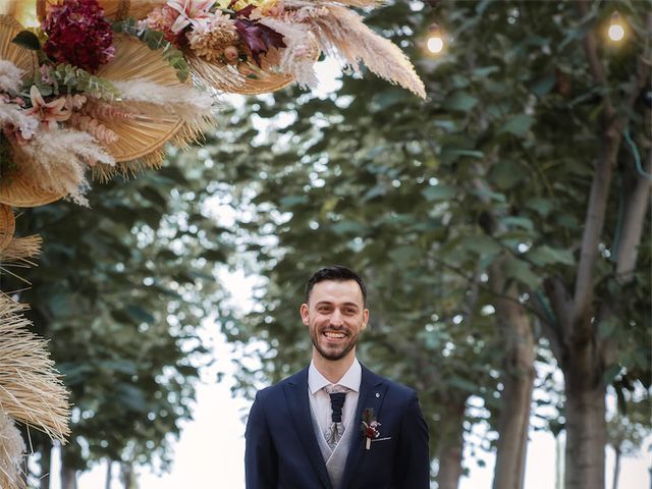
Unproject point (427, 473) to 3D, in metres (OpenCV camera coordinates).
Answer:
(0.28, 0.64, 3.20)

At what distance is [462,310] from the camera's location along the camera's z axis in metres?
12.4

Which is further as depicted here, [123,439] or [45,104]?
[123,439]

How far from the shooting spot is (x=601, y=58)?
8.58 m

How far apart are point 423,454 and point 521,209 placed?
5.54 metres

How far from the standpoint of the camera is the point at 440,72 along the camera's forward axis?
8008mm

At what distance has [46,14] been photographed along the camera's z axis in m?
3.38

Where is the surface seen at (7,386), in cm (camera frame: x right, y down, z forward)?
(-90, 40, 322)

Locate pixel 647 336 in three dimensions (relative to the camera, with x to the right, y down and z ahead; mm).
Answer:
(2436, 699, 8664)

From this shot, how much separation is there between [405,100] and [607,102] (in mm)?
1484

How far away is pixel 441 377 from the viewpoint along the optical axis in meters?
11.8

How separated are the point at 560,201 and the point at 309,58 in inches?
228

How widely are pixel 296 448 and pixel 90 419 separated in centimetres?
682

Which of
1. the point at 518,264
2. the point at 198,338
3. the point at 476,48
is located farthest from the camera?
the point at 198,338

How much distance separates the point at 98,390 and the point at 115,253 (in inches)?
47.4

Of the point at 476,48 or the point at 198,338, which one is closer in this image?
the point at 476,48

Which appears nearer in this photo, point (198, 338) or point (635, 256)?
point (635, 256)

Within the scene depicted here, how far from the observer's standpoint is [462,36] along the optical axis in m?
9.27

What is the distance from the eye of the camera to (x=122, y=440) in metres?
10.5

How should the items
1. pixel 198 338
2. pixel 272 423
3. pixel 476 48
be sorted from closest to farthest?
pixel 272 423
pixel 476 48
pixel 198 338

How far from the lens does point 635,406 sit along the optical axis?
477 inches

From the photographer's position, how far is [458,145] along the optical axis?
7.68 metres

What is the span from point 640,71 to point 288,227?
9.81 ft
